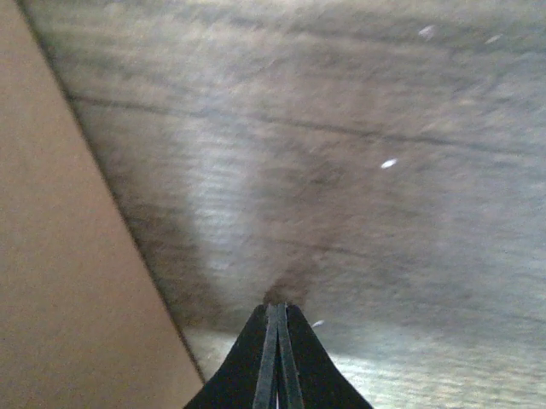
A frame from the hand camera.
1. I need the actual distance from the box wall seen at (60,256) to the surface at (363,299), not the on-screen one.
Approximately 7.5 centimeters
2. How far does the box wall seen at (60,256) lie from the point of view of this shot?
Approximately 7.1 centimeters
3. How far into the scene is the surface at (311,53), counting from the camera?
Approximately 7.2 centimeters
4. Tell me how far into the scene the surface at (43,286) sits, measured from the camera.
Approximately 6.6 centimeters
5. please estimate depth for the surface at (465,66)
Approximately 6.9 centimeters
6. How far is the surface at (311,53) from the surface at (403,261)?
Approximately 5.5 centimeters
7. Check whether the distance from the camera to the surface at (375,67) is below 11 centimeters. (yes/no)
Yes
